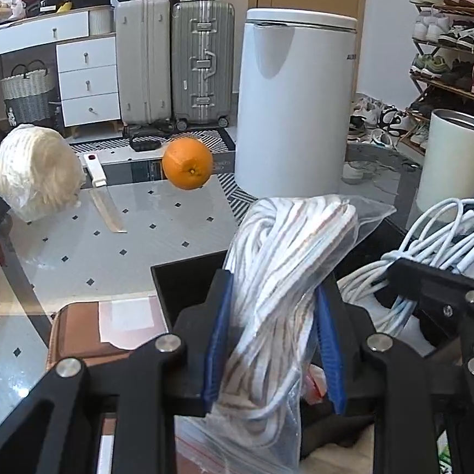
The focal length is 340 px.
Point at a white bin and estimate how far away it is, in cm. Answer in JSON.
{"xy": [294, 102], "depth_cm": 35.3}
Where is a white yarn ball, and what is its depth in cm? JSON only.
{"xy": [37, 173], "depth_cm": 30.4}
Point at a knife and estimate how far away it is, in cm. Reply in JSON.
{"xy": [103, 195], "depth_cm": 38.6}
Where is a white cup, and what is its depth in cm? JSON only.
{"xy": [456, 157], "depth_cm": 32.9}
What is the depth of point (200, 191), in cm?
41.8
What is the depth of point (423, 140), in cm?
179.7
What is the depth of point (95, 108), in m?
1.66
